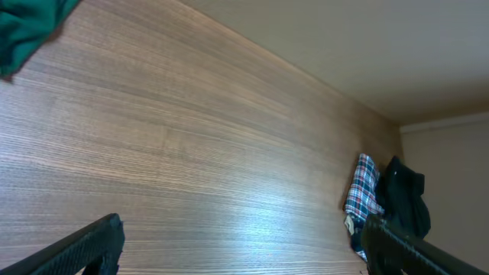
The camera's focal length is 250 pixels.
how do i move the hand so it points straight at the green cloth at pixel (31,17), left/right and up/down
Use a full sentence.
The sideways and vertical offset from the gripper's axis to the green cloth at pixel (31,17) is 289 millimeters left and 72 millimeters up.
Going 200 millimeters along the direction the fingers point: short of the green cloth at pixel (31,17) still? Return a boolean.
true
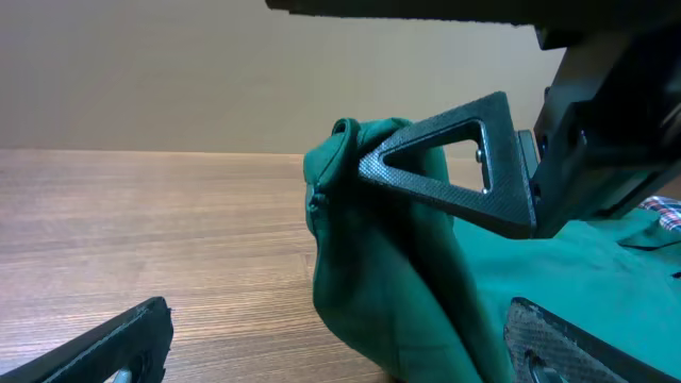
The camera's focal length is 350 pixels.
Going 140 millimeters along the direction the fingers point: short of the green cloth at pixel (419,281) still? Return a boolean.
false
